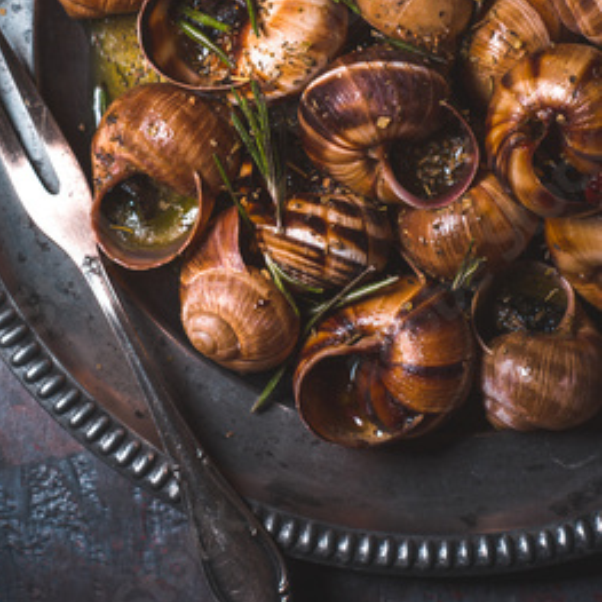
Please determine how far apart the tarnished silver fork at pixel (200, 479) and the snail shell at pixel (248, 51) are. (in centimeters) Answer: around 8.7 centimeters
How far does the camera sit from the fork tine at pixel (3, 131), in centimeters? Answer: around 28.6 centimeters
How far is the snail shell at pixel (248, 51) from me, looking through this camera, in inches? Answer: around 10.8 inches
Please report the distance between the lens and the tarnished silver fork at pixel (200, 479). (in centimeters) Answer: around 27.7 centimeters
